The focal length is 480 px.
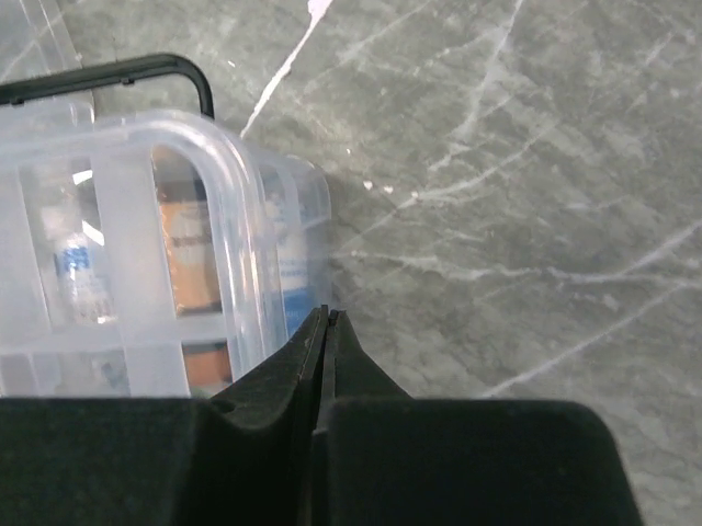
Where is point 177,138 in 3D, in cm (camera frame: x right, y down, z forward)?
(-4.5, -3.3, 12.3)

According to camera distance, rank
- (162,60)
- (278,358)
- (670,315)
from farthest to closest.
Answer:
(670,315), (162,60), (278,358)

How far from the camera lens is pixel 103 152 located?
12.7cm

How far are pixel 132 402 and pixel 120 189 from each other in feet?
0.36

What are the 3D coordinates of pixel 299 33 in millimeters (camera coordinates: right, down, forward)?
(-26, -115, 236)

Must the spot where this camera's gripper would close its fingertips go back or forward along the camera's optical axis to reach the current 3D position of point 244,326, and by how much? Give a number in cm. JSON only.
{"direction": "back", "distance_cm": 2.2}

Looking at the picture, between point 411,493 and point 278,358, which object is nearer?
point 411,493

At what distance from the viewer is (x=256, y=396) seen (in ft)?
0.27

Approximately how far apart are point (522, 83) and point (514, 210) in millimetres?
60

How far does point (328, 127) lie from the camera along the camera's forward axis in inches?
9.47

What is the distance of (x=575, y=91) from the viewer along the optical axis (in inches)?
8.70

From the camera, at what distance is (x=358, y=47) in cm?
23.3

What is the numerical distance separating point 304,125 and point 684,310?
0.21m

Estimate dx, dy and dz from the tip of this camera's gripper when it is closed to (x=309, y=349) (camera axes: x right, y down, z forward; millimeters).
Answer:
(-2, 2, -41)

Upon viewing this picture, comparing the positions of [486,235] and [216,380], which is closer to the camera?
[216,380]

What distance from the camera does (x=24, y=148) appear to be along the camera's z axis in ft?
0.43

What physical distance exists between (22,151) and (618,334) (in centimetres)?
25.5

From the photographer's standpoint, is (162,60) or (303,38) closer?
(162,60)

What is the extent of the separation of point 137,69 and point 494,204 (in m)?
0.17

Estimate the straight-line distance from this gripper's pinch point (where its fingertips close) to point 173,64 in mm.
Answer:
107

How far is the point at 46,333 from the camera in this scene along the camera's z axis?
143mm

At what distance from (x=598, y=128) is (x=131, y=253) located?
207 millimetres

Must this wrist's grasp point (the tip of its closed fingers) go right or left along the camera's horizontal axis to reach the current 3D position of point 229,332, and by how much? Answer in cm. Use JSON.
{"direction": "left", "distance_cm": 2.5}

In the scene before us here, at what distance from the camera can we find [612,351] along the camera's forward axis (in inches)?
9.28

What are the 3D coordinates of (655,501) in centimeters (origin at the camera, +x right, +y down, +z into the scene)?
(15.6, 12.2, 24.3)

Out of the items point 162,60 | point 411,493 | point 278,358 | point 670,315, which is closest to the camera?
point 411,493

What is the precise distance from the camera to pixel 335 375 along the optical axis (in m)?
0.09
